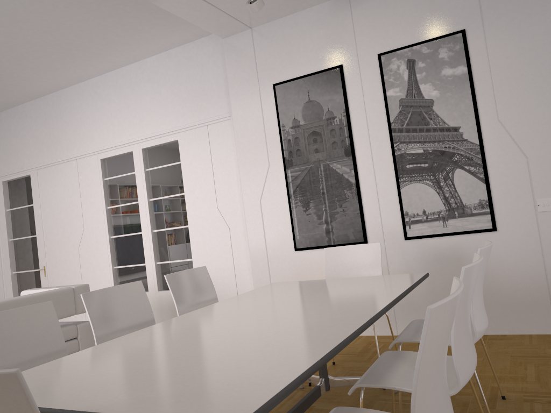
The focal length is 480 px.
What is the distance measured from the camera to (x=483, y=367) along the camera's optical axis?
3338 mm

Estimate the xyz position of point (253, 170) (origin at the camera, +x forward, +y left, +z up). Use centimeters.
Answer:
(519, 24, 28)

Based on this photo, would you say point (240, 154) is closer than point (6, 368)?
No

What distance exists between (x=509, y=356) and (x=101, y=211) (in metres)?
5.16

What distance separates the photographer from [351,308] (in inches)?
91.2

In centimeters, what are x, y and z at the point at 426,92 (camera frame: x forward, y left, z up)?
(431, -137, 94)

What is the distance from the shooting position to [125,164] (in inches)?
250

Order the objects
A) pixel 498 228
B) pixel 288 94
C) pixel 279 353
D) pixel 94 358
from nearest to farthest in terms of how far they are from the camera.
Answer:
1. pixel 279 353
2. pixel 94 358
3. pixel 498 228
4. pixel 288 94

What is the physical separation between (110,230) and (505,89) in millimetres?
5046

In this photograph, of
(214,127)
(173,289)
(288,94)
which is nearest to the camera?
(173,289)

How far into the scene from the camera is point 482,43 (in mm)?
4115

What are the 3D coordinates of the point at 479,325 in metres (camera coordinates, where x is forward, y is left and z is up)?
(2.41, -1.03, -0.65)

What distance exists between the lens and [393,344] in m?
2.56

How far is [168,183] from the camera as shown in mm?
6009

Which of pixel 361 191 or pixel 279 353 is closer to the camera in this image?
pixel 279 353

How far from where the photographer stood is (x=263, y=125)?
16.8 ft

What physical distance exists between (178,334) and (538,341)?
298cm

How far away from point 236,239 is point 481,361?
2898 mm

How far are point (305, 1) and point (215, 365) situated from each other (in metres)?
4.01

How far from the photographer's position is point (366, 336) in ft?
15.0

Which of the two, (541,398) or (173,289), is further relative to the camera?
(173,289)

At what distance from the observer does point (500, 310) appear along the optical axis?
160 inches

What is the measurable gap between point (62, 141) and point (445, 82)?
528cm
